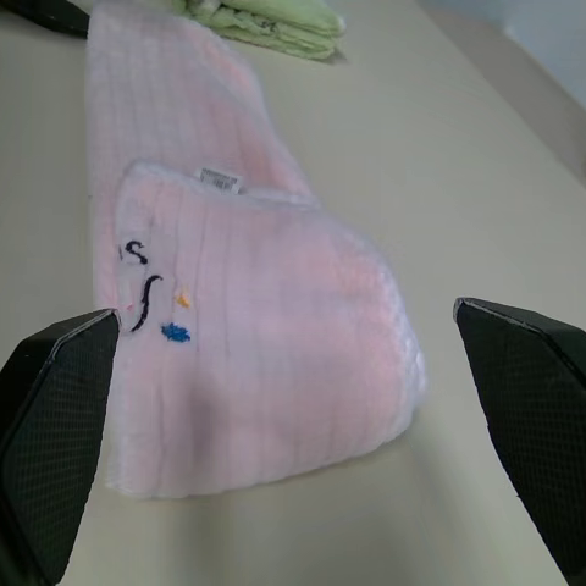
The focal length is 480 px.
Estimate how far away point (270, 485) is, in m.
0.179
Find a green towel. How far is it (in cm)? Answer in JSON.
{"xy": [269, 23], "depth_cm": 41.9}
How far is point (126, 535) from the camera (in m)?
0.156
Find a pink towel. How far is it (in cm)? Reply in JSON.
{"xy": [224, 319], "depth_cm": 20.0}
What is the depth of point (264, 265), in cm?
22.2
